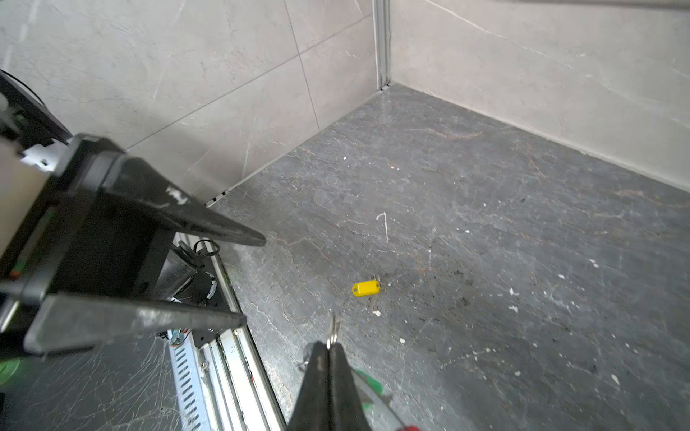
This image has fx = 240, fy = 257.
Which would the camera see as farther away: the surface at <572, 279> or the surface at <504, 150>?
The surface at <504, 150>

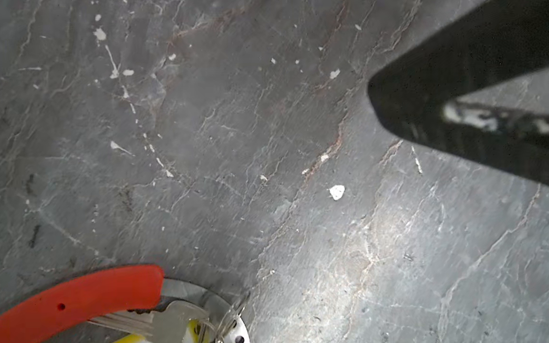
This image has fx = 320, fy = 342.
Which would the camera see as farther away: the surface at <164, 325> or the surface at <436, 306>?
The surface at <436, 306>

